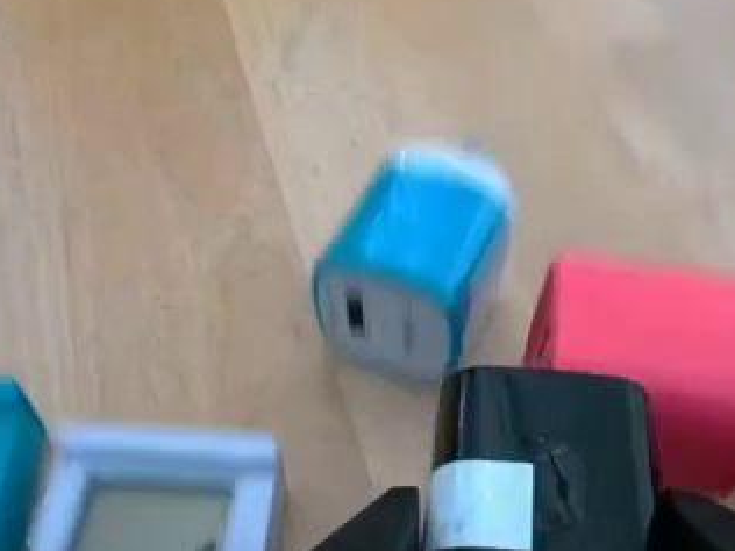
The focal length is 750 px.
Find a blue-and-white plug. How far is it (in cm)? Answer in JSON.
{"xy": [408, 266], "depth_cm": 12.9}
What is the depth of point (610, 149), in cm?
20.2
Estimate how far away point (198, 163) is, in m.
0.176
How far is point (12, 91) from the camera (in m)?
0.181
